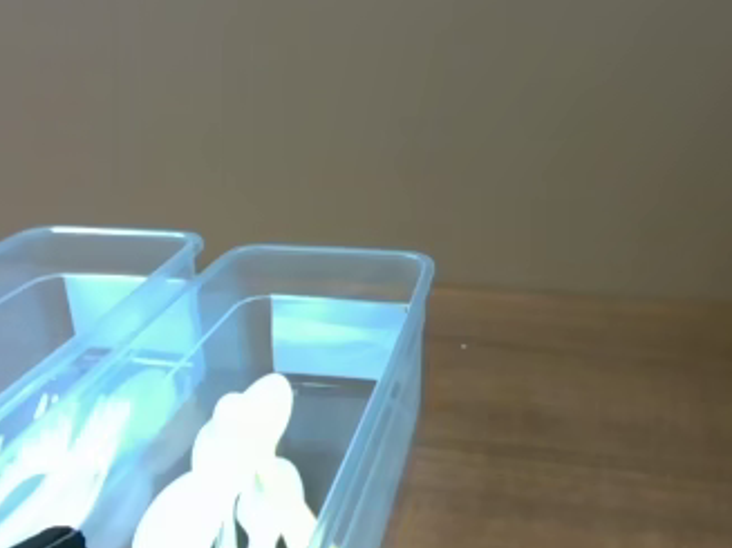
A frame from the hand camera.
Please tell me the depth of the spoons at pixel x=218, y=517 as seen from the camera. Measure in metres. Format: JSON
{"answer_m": 0.36}
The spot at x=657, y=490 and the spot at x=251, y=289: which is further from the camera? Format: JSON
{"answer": "spot at x=251, y=289"}
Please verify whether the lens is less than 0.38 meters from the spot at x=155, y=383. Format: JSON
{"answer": false}
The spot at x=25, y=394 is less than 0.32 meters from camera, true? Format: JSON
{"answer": false}
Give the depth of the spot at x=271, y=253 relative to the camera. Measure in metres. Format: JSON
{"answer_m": 0.46}
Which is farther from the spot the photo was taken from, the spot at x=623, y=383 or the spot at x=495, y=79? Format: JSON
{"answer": "spot at x=495, y=79"}
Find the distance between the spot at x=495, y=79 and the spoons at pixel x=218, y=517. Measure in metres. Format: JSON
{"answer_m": 0.38}
